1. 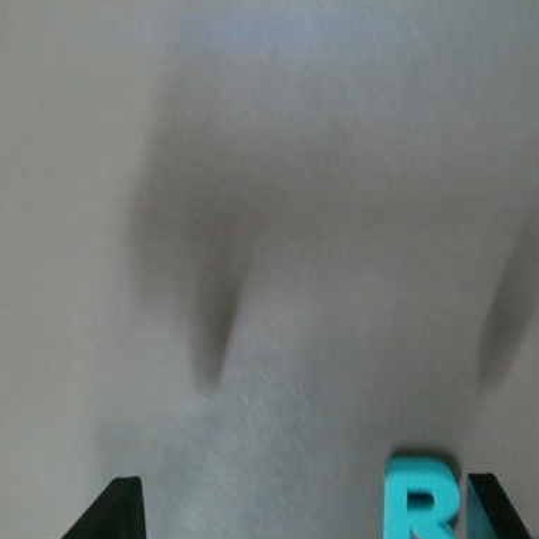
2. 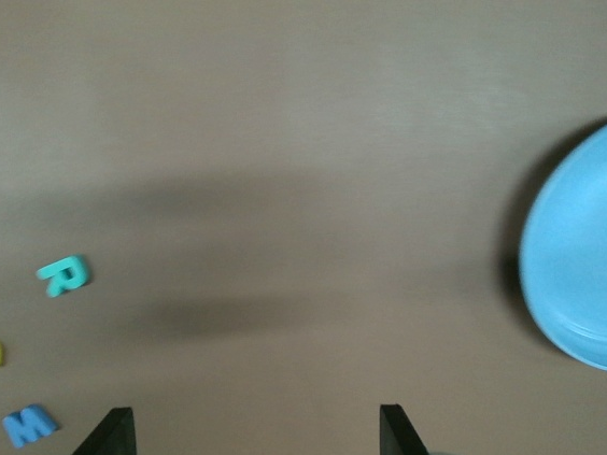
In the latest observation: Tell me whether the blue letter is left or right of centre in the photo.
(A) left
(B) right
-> A
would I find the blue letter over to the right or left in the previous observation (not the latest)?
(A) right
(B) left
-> A
